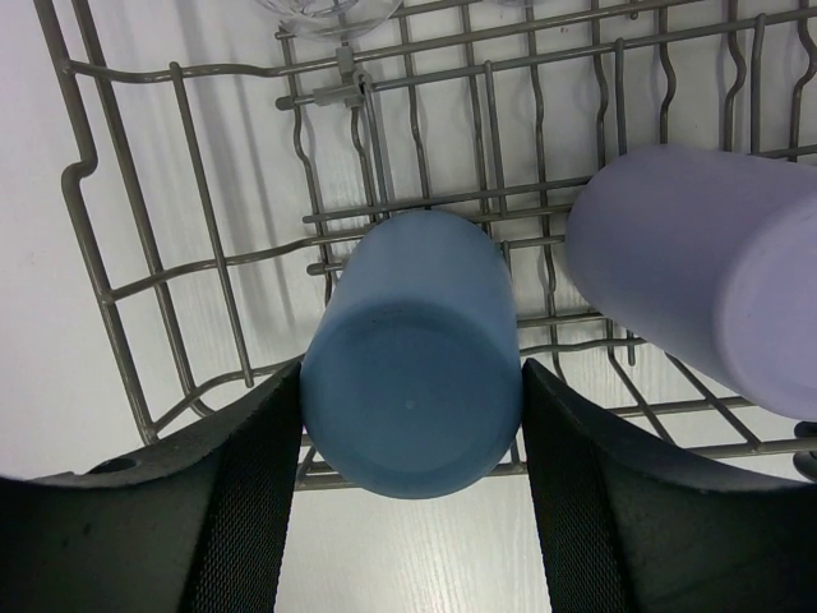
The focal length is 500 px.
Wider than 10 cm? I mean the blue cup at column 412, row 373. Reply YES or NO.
NO
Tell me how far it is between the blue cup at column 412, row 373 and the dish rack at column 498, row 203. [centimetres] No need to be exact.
15 cm
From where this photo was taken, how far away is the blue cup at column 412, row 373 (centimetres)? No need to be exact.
13 cm
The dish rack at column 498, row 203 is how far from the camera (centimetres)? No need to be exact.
25 cm
